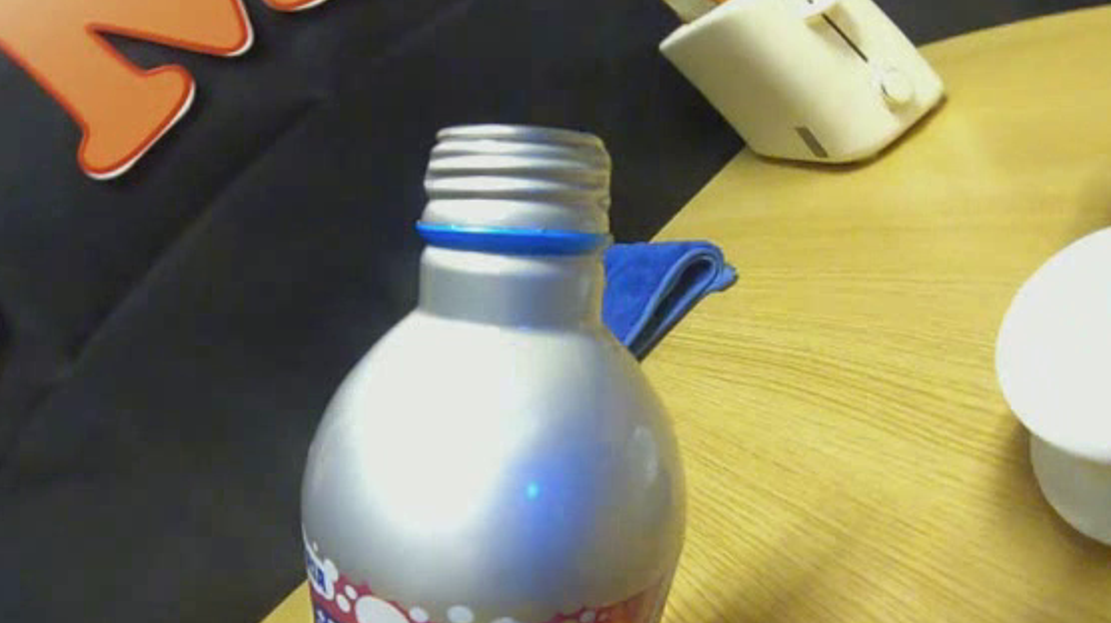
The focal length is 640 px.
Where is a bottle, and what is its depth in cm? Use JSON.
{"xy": [490, 496], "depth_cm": 8.0}
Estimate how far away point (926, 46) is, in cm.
38.9
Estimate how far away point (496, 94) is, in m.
0.48
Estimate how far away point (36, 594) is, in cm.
49.1
